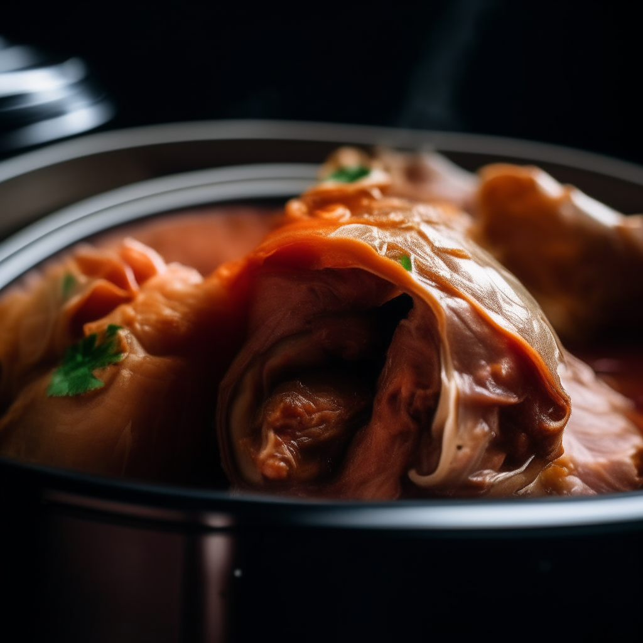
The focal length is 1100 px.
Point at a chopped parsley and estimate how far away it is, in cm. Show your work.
Location: (85, 364)
Endpoints: (49, 397), (120, 327)
Size in the image = sqrt((120 - 49)**2 + (397 - 327)**2) = 100 px
Actual size ~ 2.6 cm
Depth = focal length * actual size / size in the image = 1100 * 2.6 / 100 = 28.6 cm
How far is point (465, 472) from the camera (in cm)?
24.0
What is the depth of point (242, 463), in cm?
26.4
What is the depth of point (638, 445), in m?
0.309
